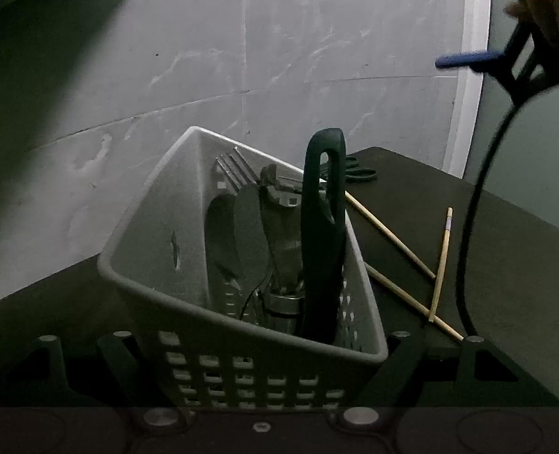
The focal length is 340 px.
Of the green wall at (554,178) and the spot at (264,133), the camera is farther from the green wall at (554,178).
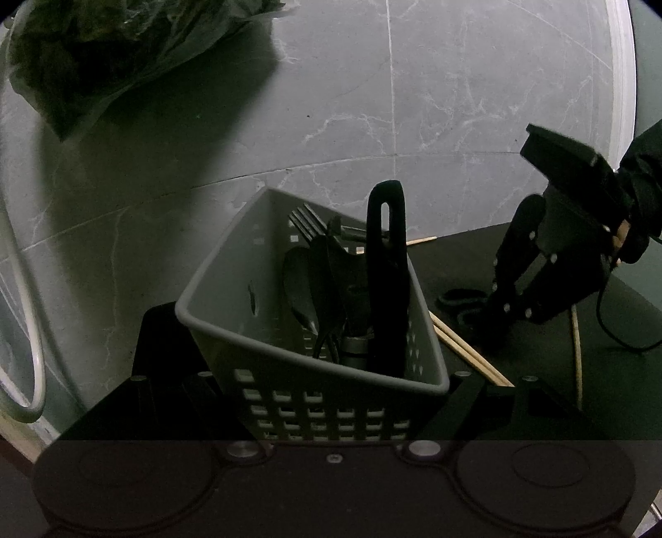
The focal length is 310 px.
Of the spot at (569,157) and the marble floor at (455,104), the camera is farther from the marble floor at (455,104).
